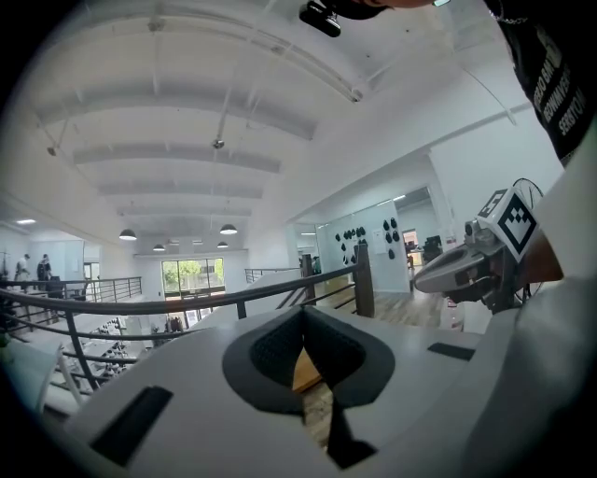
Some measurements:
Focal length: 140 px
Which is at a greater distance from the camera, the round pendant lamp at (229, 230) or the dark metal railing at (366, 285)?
the round pendant lamp
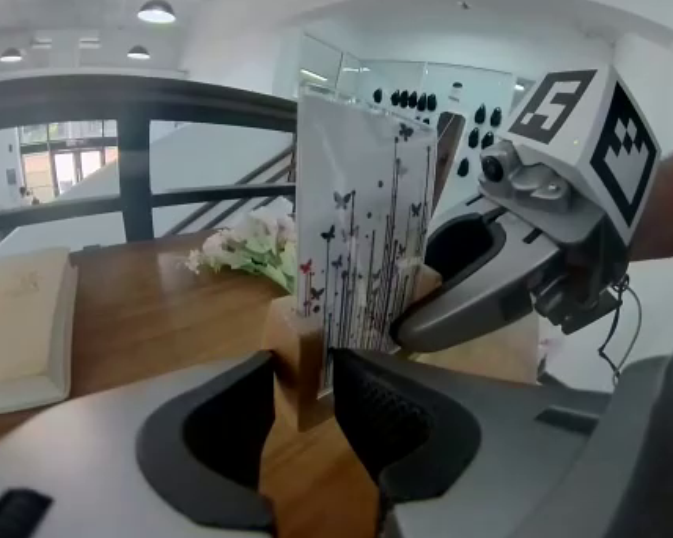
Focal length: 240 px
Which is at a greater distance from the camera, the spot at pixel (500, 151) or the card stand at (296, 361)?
the spot at pixel (500, 151)
